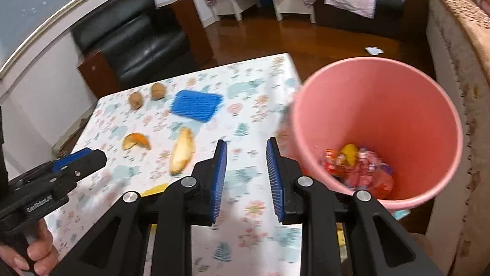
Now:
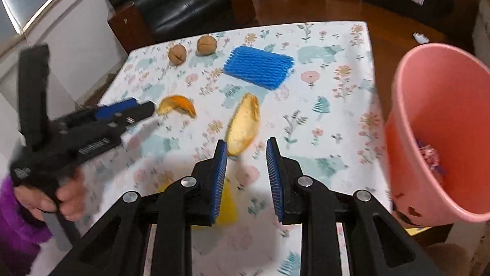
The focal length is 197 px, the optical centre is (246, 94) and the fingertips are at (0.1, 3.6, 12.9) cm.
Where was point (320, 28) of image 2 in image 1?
[247, 66]
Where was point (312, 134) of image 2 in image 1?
[232, 152]
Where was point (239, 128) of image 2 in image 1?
[179, 154]
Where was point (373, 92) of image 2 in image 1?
[283, 113]
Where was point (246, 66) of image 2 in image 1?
[187, 106]
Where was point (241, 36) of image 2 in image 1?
[184, 81]
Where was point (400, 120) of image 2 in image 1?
[294, 133]
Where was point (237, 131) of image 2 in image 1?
[178, 156]
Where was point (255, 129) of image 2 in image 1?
[190, 153]
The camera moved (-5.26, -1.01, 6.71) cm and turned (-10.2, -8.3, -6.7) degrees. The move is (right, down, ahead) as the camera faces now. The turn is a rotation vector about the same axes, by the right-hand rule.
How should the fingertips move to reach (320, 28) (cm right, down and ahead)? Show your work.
Same point in image 1: (247, 66)
Lens distortion: too large to triangulate
Depth ≈ 28.1 cm
Right of the camera ≈ 11.6 cm
Down from the camera ≈ -10.3 cm
From the fingertips = (right, down, depth) - fingertips = (11.6, -10.3, 28.1) - (0.1, 3.6, 12.9) = (11.5, -13.9, 15.2) cm
Would the fingertips close on that exact spot? no
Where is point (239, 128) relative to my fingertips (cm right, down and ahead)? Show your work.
Same point in image 1: (179, 154)
Lens distortion: too large to triangulate
Depth ≈ 20.1 cm
Right of the camera = (x - centre x) * depth / focal length = (239 - 246) * 20.1 / 197 = -0.7 cm
Down from the camera = (y - centre y) * depth / focal length = (128 - 94) * 20.1 / 197 = 3.5 cm
From the fingertips = (right, down, depth) - fingertips = (-0.7, 3.5, 20.1) - (0.1, 3.6, 12.9) = (-0.8, -0.1, 7.2) cm
Would the fingertips close on that exact spot? no
